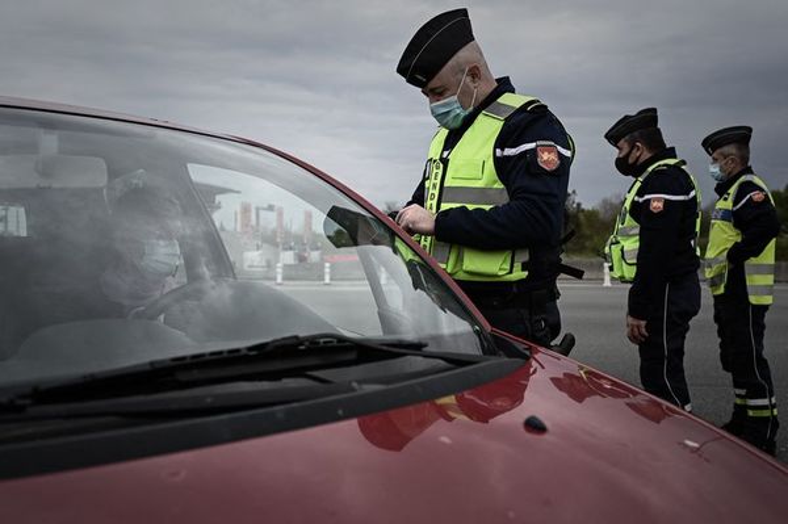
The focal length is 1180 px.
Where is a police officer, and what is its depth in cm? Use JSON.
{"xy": [487, 180], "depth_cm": 362.2}
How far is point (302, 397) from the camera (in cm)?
234.4
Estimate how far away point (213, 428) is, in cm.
225.1
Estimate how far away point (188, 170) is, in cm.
286.0
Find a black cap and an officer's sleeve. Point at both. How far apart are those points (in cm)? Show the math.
Black cap: at (435, 46), depth ≈ 369.4 cm
Officer's sleeve: at (657, 235), depth ≈ 456.0 cm
Offset in the image plane ≈ 105.9 cm
Depth offset = 456.0 - 369.4 = 86.6 cm
Total distance = √(offset in the image plane² + depth offset²) = √(105.9² + 86.6²) = 136.8 cm
